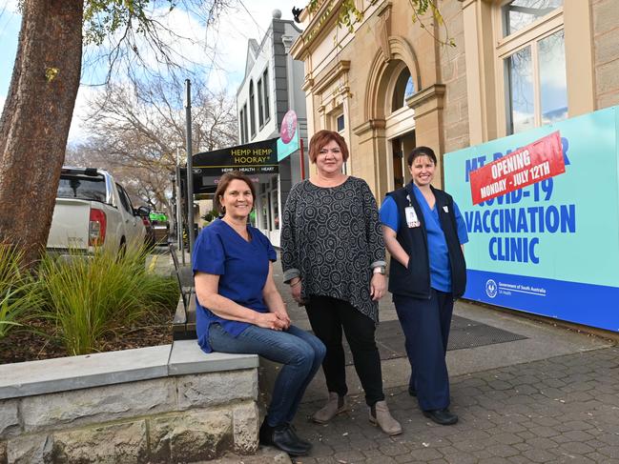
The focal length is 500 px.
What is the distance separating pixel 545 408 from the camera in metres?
3.41

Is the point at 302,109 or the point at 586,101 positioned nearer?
the point at 586,101

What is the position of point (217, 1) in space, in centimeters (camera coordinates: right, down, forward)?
(-116, -293, 630)

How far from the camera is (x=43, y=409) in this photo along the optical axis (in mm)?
2559

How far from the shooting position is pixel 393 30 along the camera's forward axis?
29.6 ft

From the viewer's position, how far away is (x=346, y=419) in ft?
11.1

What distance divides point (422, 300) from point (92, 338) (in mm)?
2285

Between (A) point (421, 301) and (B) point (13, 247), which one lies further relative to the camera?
(B) point (13, 247)

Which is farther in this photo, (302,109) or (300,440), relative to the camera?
(302,109)

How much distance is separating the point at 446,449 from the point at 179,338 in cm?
182

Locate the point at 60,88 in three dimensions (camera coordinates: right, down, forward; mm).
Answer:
(-2225, -1287, 4441)

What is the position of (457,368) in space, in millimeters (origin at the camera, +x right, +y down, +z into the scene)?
(1284, 1185, 4316)

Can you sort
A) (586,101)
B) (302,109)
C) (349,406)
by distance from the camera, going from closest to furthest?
(349,406) → (586,101) → (302,109)

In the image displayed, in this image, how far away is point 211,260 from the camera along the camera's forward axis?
9.25 ft

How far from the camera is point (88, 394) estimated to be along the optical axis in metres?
2.61

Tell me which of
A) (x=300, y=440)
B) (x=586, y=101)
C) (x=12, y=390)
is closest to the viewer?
(x=12, y=390)

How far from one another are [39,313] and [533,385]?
12.3 feet

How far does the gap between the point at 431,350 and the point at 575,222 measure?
264 cm

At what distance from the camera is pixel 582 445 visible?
2859 mm

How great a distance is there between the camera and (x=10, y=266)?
3.95 m

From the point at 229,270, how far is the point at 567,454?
217cm

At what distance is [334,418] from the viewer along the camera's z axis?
340cm

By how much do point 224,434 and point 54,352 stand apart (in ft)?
4.95
